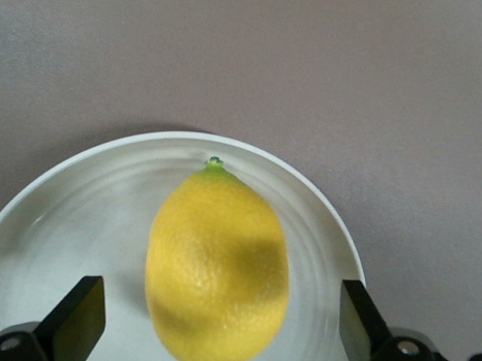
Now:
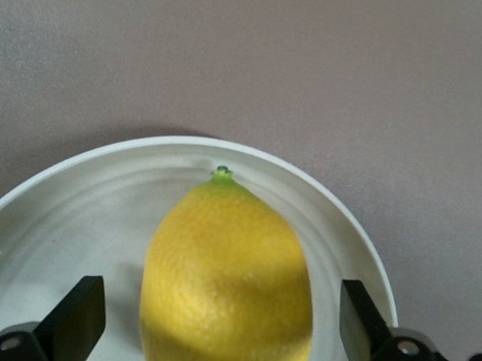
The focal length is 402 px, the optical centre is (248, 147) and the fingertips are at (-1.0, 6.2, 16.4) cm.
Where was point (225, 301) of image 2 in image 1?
[214, 264]
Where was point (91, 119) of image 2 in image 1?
[103, 117]
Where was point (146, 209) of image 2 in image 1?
[150, 194]
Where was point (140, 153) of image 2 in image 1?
[144, 146]
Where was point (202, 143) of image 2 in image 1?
[197, 137]
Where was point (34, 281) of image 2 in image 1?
[56, 255]
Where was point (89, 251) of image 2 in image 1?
[102, 230]
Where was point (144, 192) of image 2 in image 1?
[148, 180]
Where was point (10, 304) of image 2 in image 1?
[36, 275]
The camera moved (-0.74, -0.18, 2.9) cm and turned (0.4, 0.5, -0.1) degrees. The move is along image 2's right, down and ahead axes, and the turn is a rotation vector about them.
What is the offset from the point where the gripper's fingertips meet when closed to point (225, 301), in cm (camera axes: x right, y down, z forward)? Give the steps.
Same point in image 1: (214, 264)
Lens distortion: small
Corrected for the turn = (214, 264) rotated by (-0.4, -0.5, 0.1) degrees = (210, 267)
Shift in y = 267 − 301 = -34 px
Pixels from centre = 267 − 147 = 120 px
Depth = (focal length × move down − pixels from centre × move ahead) / shift = (402 × (-0.18) − 120 × 2.9) / (-34) = (-72.36 − 348) / (-34) = -420.36 / (-34) = 12.4 cm
Right of the camera = (x − centre x) × depth / focal length = (225 − 248) × 12.4 / 402 = -0.7 cm
Down from the camera = (y − centre y) × depth / focal length = (301 − 147) × 12.4 / 402 = 4.8 cm
From the fingertips = (right, down, depth) − fingertips = (-0.7, 4.8, 12.4) − (-1.0, 6.2, 16.4) = (0.3, -1.4, -4.0) cm
Between the fingers? maybe
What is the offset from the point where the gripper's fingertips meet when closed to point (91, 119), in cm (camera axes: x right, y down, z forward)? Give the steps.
Same point in image 1: (103, 117)
Lens distortion: small
Corrected for the turn = (103, 117) rotated by (-0.4, -0.5, 0.1) degrees = (99, 119)
Shift in x = 99 − 91 = 8 px, too small to triangulate
Depth ≈ 17.4 cm
Right of the camera = (x − centre x) × depth / focal length = (91 − 248) × 17.4 / 402 = -6.8 cm
Down from the camera = (y − centre y) × depth / focal length = (119 − 147) × 17.4 / 402 = -1.2 cm
From the fingertips = (right, down, depth) − fingertips = (-6.8, -1.2, 17.4) − (-1.0, 6.2, 16.4) = (-5.8, -7.4, 1.0) cm
Between the fingers? no
